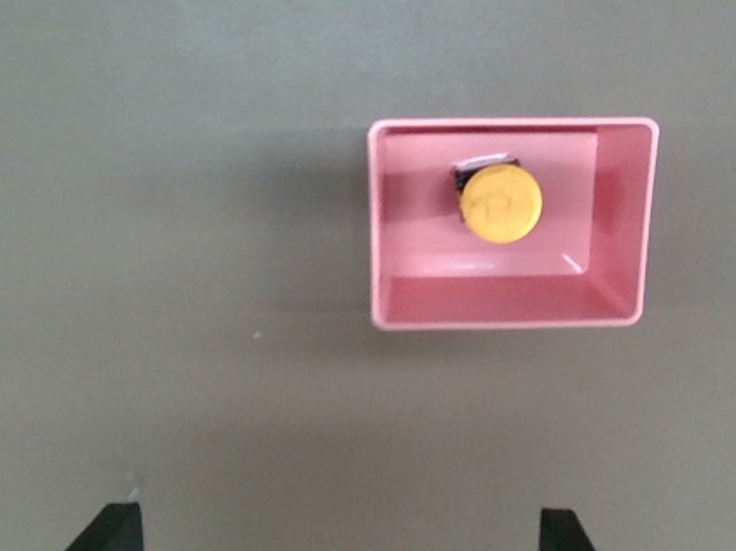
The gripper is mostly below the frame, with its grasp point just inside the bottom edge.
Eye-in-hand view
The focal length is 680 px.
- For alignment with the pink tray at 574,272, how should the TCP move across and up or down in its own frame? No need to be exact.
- right 13 cm and up 3 cm
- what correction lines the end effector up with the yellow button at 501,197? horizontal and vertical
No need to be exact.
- right 7 cm and up 8 cm
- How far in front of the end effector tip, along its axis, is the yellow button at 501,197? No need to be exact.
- 17 cm
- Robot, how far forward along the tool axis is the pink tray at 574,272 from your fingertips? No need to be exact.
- 26 cm
